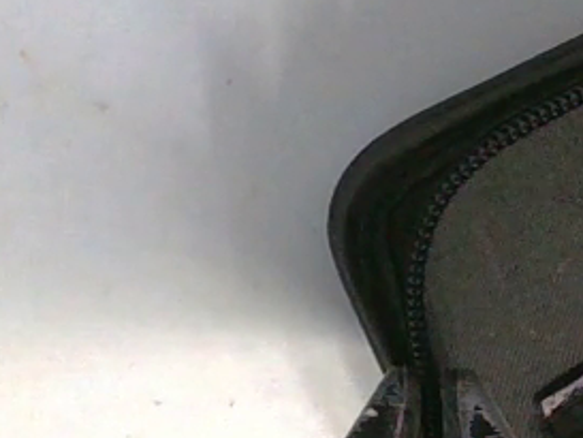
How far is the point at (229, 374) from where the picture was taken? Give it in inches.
5.9
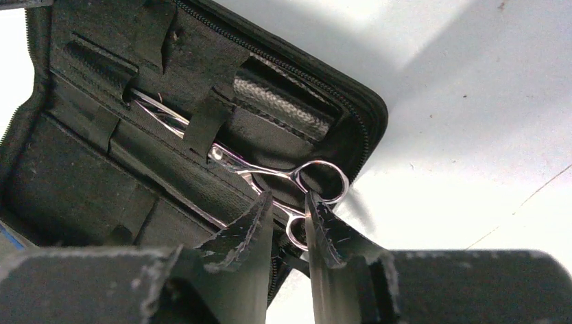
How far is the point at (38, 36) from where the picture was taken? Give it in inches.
7.1
